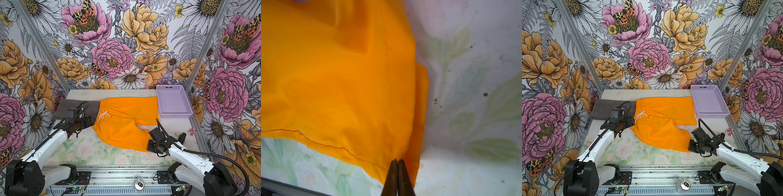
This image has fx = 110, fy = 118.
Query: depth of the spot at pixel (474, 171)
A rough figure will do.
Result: ~0.10m
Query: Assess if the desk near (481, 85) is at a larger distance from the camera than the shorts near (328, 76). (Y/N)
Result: N
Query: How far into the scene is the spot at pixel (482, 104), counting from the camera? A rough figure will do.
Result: ~0.08m
